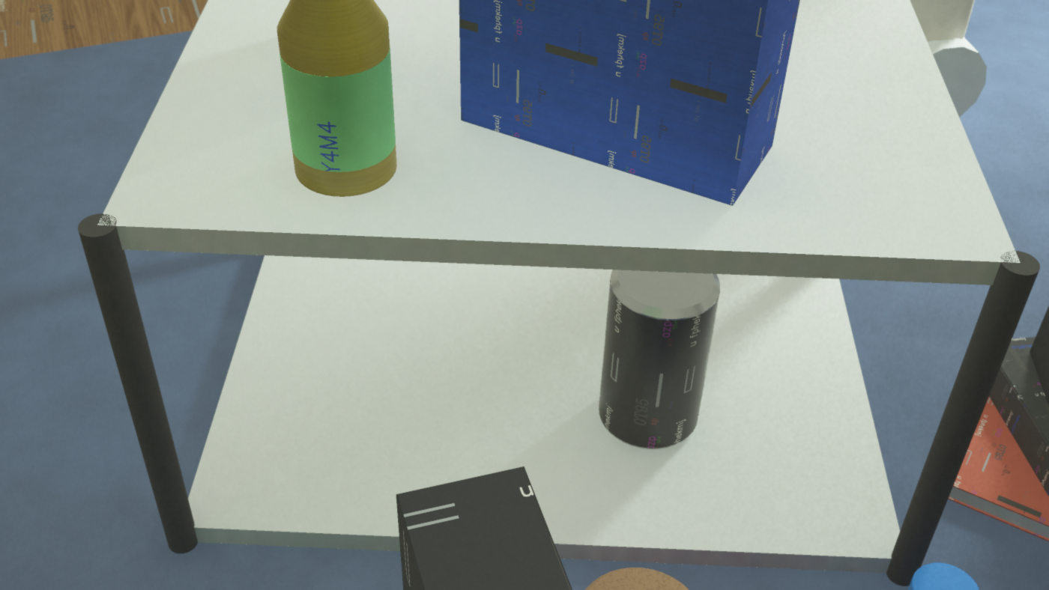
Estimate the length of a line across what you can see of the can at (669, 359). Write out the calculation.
Actual size ≈ 6.4 cm
Edge pixels: (603, 354), (707, 363)
Size in the image = √((707 − 603)² + (363 − 354)²) = 104 px
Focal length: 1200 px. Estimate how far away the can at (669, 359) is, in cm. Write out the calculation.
Depth = focal length × actual size / size in the image = 1200 × 6.4 / 104 = 73.8 cm
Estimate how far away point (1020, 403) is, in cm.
78.5
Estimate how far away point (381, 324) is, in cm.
86.4
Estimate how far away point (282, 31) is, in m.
0.550
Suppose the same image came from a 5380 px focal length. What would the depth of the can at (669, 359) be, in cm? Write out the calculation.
Depth = focal length × actual size / size in the image = 5380 × 6.4 / 104 = 331.1 cm
